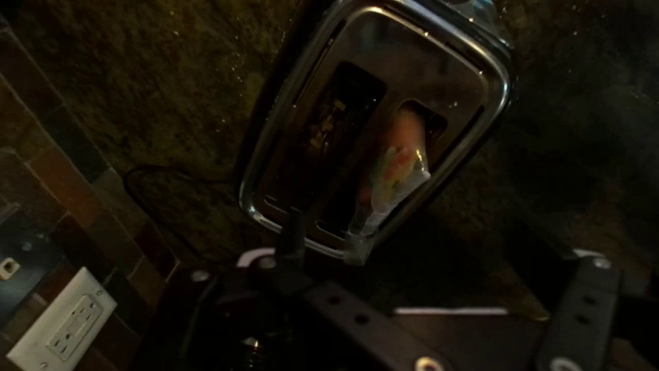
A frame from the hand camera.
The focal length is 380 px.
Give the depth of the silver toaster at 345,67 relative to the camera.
Around 241 mm
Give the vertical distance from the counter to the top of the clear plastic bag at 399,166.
Around 211 mm
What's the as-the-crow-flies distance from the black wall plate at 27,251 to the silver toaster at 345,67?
Around 403 mm
